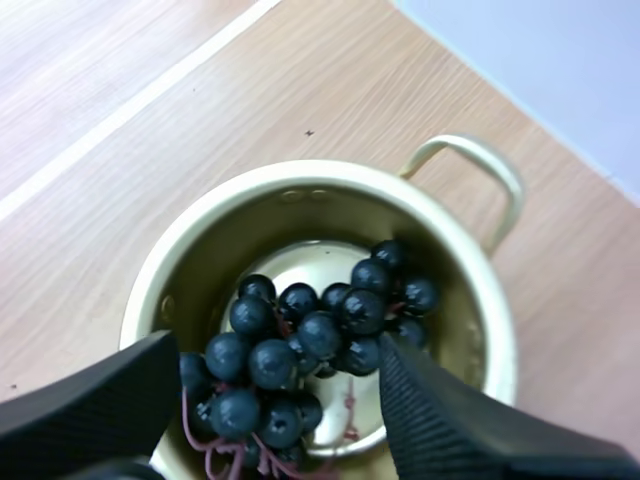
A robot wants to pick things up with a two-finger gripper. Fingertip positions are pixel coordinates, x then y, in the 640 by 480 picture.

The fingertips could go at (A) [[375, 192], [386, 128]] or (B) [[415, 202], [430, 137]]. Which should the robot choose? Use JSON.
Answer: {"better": "B", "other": "misses"}

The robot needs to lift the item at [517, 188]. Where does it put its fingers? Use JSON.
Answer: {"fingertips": [[389, 141], [539, 247]]}

